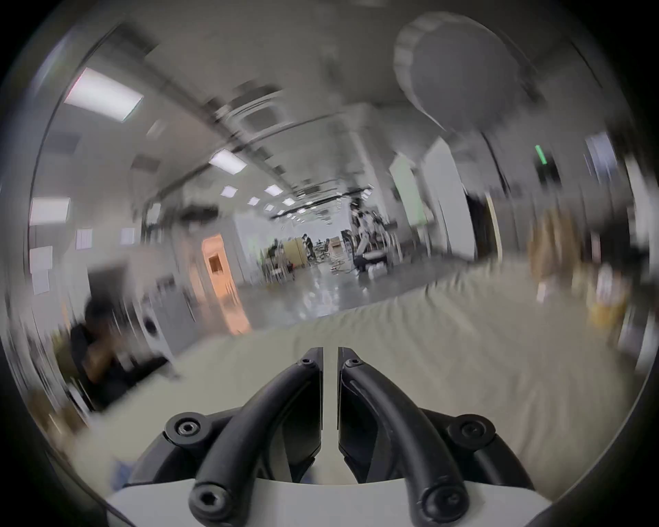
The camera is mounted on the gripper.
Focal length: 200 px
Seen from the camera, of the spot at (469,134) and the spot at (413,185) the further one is the spot at (413,185).
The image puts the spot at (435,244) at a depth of 11.7 feet.
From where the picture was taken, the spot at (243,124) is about 8.7 feet away.
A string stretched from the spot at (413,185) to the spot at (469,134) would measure 9.5 feet.
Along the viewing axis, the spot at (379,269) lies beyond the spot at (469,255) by 3.9 feet.
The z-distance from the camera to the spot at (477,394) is 0.9 feet.
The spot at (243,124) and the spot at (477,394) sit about 13.3 feet from each other.
